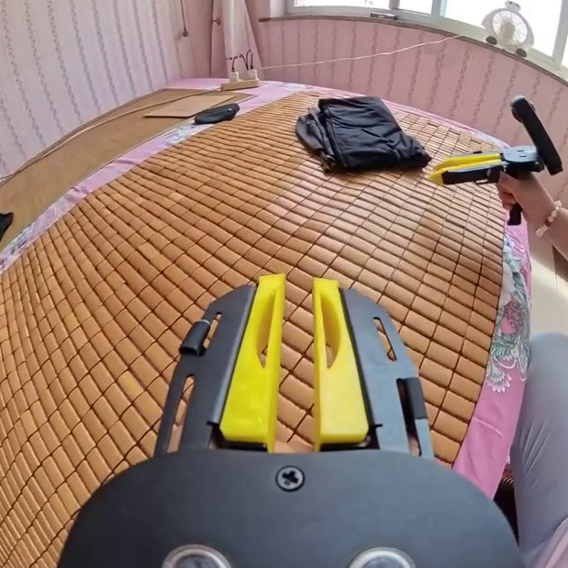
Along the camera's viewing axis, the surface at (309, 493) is 43 millimetres out.
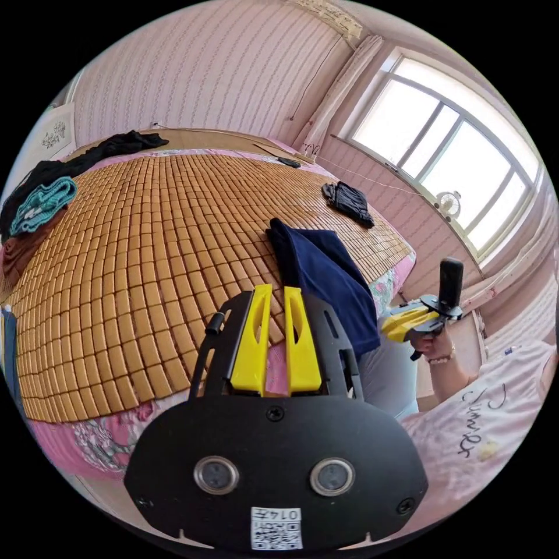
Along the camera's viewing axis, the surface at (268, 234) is 390 millimetres out.
